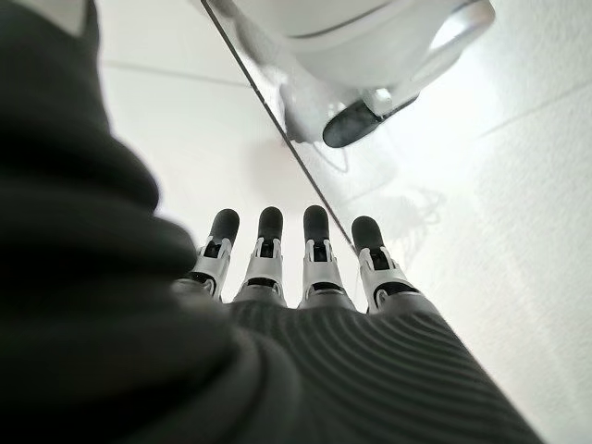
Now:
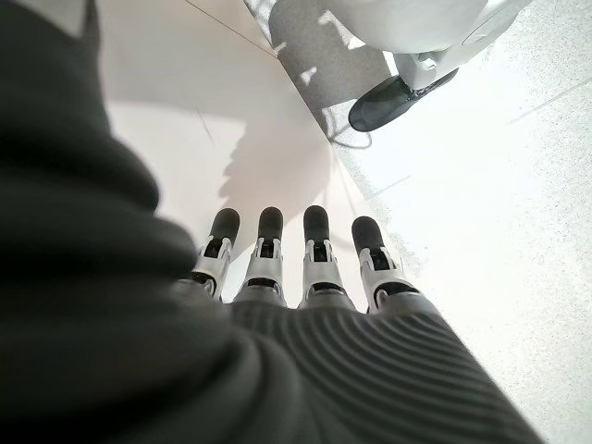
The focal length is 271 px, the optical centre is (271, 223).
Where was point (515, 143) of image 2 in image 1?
[464, 165]
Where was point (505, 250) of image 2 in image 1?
[455, 256]
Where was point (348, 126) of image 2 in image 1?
[322, 143]
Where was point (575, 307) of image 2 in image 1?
[516, 308]
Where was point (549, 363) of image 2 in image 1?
[493, 355]
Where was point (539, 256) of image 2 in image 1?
[484, 263]
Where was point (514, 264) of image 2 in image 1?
[462, 268]
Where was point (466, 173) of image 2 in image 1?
[422, 189]
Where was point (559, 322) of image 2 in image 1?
[501, 320]
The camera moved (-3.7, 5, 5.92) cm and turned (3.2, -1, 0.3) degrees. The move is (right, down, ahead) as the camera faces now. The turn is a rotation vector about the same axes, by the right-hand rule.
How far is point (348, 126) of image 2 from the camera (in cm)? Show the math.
In image 1: (322, 143)
Lens distortion: small
Corrected for the turn = (322, 143) rotated by (-3.2, 1, -0.3) degrees = (326, 159)
Disparity in y = 159 − 126 = 33 px
Pixels from centre = 159 − 223 = -64 px
Depth = (focal length × move down − pixels from centre × move ahead) ÷ disparity = (271 × 5 − (-64) × 5.92) ÷ 33 = (1355 − (-378.88)) ÷ 33 = 1733.88 ÷ 33 = 52.5 cm
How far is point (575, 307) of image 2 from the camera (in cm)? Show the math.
In image 1: (516, 308)
Lens distortion: too large to triangulate
Depth ≈ 47.0 cm
